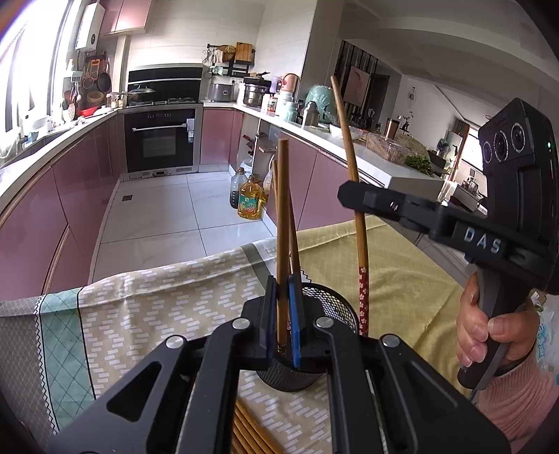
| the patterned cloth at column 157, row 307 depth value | 227 millimetres |
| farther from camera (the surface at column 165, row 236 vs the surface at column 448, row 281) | the surface at column 165, row 236 |
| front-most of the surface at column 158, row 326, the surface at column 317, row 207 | the surface at column 158, row 326 |
